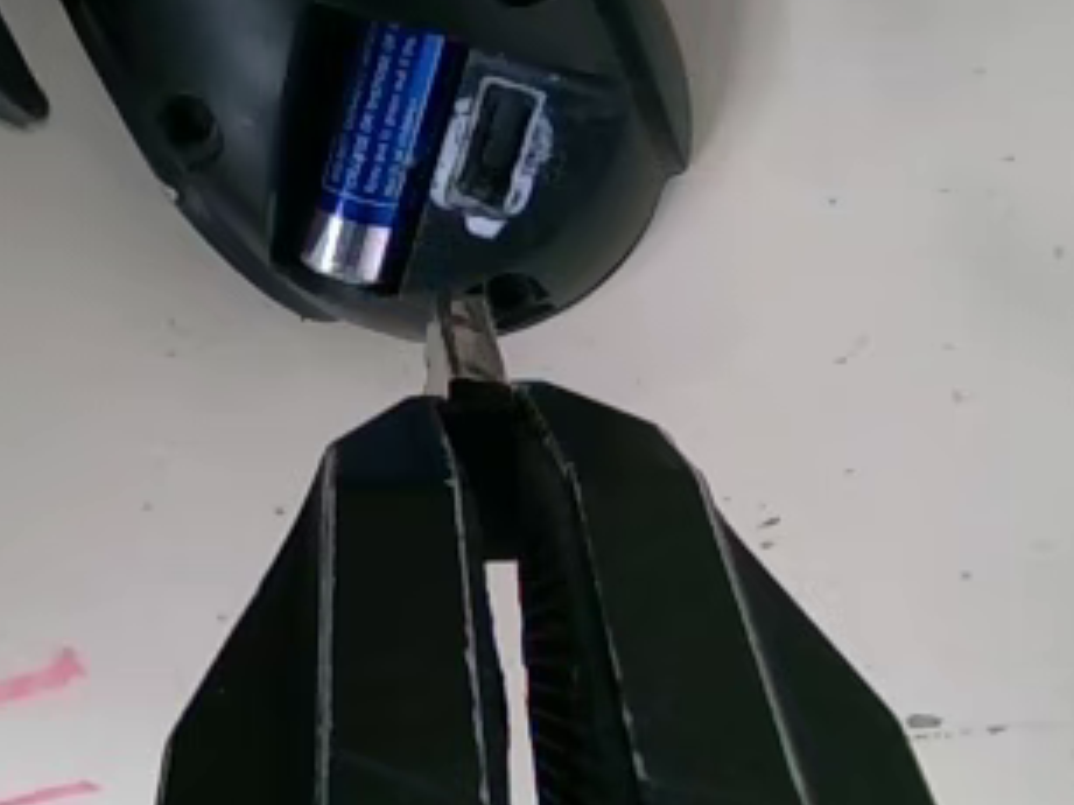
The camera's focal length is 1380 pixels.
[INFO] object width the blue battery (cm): 1
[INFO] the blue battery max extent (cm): 3
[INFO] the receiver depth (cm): 13
